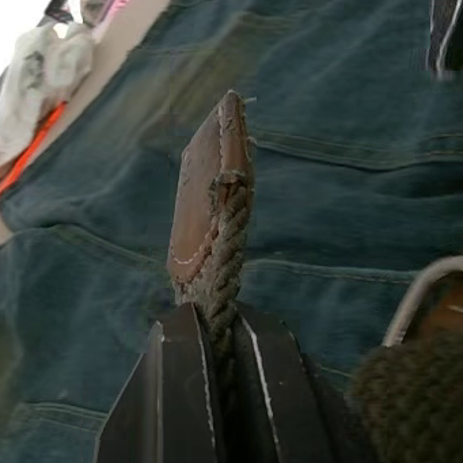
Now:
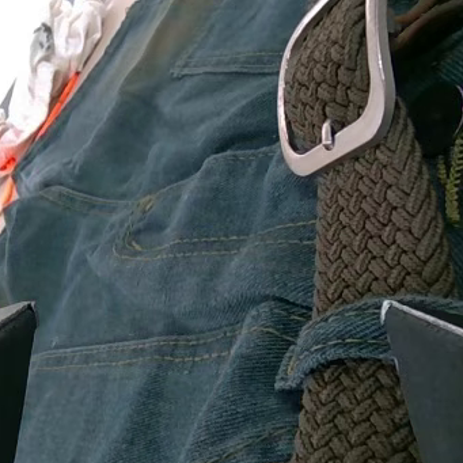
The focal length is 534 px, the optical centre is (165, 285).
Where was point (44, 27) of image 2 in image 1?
[36, 56]
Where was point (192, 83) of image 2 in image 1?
hidden
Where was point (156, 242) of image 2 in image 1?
hidden
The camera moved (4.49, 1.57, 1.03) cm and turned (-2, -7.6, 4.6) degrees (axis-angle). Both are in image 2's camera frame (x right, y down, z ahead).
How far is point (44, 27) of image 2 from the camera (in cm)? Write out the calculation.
In image 1: (36, 56)
Lens distortion: small
Corrected for the turn = (36, 56) rotated by (2, 7.6, -4.6) degrees = (89, 48)
Shift in x = 89 - 44 = 45 px
Pixels from centre = 89 - 165 = -76 px
Depth = (focal length × move right - pixels from centre × move ahead) / shift = (534 × 4.49 - (-76) × 1.03) / 45 = (2397.66 - (-78.28)) / 45 = 2475.94 / 45 = 55.0 cm
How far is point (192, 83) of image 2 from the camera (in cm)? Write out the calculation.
In image 1: hidden, so can't triangulate
Estimated depth ≈ 26.9 cm
